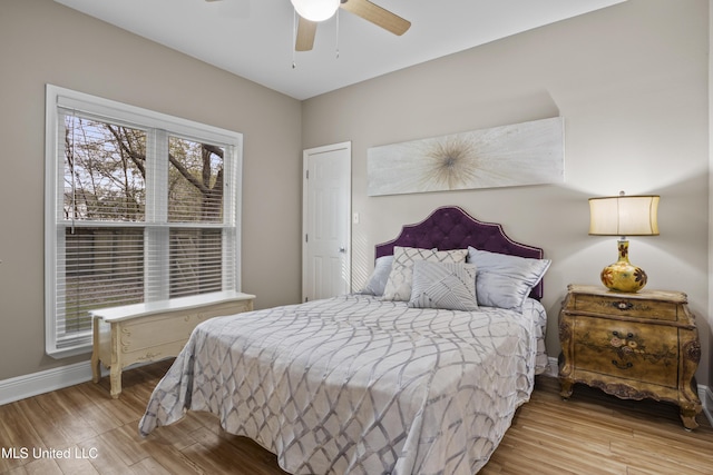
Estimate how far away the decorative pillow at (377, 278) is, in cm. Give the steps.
Edges: (389, 255), (370, 295)
True size ≈ 38.3 cm
Apparent size = √((389 − 370)² + (295 − 255)²) = 44 px
Focal length ≈ 380 px
Depth = focal length × true size / apparent size = 380 × 38.3 / 44 = 330.8 cm
